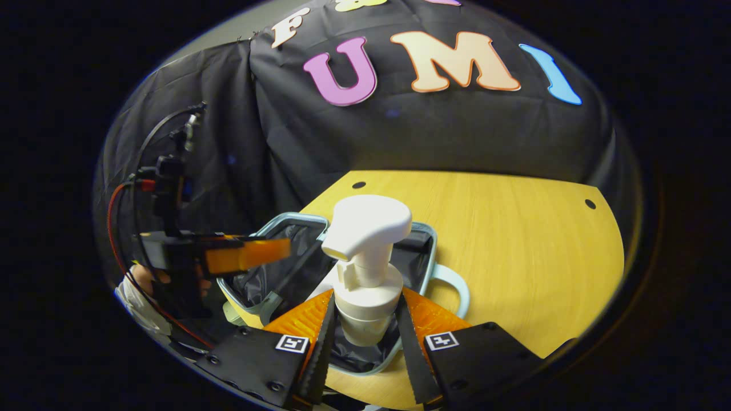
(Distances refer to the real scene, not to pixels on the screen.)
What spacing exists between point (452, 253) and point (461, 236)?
0.061 metres

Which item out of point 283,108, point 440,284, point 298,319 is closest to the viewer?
point 298,319

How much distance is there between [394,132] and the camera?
0.596 m

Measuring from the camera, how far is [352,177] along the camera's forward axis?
774 millimetres

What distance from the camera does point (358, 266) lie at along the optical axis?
0.094 metres

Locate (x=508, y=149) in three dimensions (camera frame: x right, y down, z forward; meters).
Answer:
(0.483, -0.234, 0.445)

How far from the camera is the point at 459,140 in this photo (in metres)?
0.518

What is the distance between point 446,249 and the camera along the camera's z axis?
350mm

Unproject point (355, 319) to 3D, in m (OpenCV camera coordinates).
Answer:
(-0.007, 0.086, 0.105)

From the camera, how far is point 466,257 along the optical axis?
31.7 centimetres

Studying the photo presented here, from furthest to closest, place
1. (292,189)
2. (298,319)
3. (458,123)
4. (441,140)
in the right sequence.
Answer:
1. (292,189)
2. (441,140)
3. (458,123)
4. (298,319)

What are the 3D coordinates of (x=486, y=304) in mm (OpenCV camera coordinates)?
(205, 180, 219)

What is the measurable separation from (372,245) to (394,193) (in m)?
0.519

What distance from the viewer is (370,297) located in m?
0.098

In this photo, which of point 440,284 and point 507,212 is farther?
point 507,212

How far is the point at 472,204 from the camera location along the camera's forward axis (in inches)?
17.58

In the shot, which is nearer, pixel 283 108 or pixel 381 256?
pixel 381 256

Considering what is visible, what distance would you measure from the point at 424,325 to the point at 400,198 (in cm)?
49.1

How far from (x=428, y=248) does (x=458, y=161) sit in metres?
0.429

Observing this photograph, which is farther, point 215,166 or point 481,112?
point 215,166

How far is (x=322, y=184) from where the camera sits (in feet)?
2.987

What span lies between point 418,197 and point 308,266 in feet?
1.242

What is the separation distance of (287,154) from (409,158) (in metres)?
0.598
